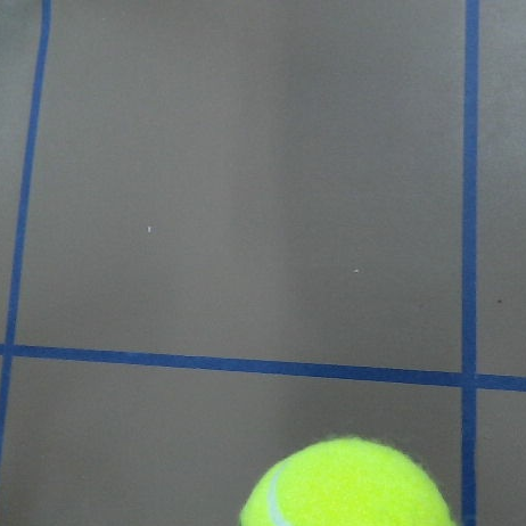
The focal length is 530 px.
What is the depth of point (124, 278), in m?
0.486
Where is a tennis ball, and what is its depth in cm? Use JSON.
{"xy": [344, 492], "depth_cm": 13.6}
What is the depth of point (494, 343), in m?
0.386
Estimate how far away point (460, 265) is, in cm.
40.0
